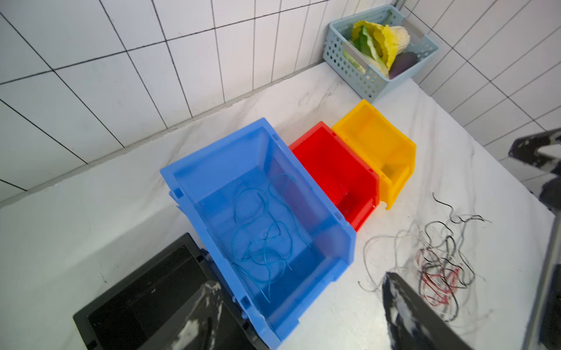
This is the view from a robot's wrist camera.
(1) Before I go further, how long is the blue bin @ [277, 236]? Answer in a sentence.
Solution: I'd put the blue bin @ [277, 236] at 9.4 inches.
(2) Would you say the blue bin @ [277, 236] is wider than 4 inches? Return a boolean.
Solution: True
(3) checking depth order, the blue bin @ [277, 236] or the pale blue basket nearer the camera? Answer in a sentence.
Solution: The blue bin is closest.
